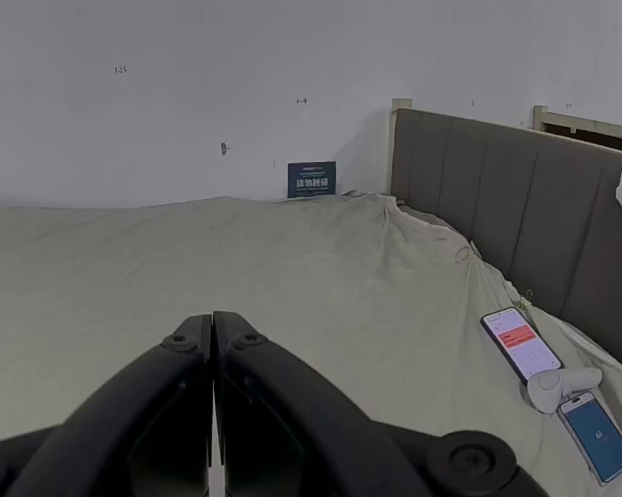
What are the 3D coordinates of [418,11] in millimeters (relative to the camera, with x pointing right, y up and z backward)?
(456, 837, -1119)

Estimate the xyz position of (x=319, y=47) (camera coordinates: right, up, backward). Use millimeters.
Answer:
(55, 666, -1084)

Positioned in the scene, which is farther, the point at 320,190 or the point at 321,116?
the point at 320,190

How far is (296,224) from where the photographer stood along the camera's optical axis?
998mm

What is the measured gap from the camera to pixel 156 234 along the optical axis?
88.5 centimetres

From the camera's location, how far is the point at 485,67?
129.0 cm

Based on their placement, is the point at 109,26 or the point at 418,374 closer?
the point at 418,374

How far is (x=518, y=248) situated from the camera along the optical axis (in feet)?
2.223

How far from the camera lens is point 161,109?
102.7 centimetres

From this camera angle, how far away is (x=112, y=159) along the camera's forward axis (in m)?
1.049

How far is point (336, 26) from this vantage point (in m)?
1.067

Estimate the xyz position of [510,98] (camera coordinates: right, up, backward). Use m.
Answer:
(0.923, 0.586, -1.382)

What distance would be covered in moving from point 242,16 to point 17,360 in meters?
1.119

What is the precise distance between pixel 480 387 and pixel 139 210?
40.42 inches

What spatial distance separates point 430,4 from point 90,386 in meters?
1.512

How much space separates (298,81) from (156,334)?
93.1cm

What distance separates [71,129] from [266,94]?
68.5 cm

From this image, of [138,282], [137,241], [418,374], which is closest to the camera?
[418,374]

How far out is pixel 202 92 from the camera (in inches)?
41.03

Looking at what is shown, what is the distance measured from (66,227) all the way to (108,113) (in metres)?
0.420

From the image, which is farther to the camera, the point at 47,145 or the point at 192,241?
the point at 47,145

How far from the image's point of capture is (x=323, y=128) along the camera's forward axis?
3.965 ft

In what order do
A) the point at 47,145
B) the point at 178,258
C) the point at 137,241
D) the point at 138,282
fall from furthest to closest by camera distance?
1. the point at 47,145
2. the point at 137,241
3. the point at 178,258
4. the point at 138,282
